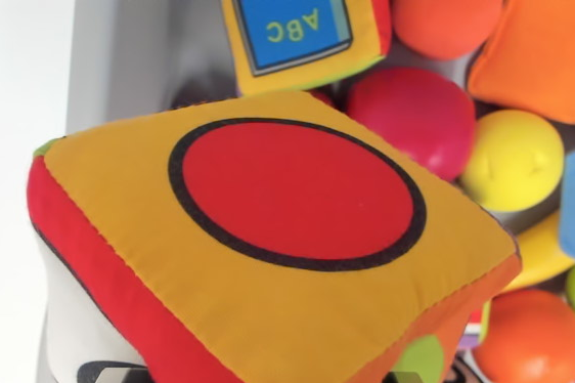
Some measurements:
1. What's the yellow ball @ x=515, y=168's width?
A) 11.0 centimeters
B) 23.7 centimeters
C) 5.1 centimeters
C) 5.1 centimeters
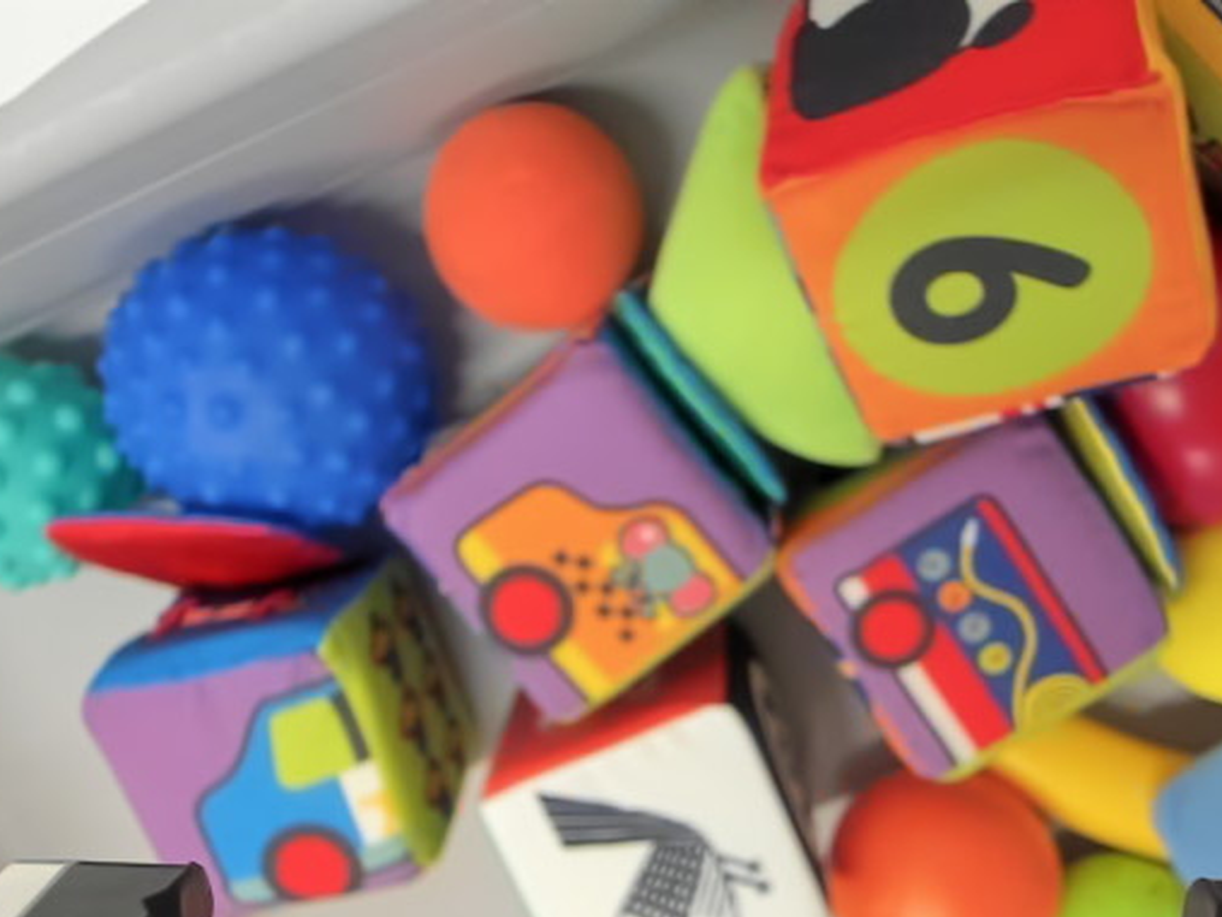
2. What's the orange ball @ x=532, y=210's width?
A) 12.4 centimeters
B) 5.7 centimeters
B) 5.7 centimeters
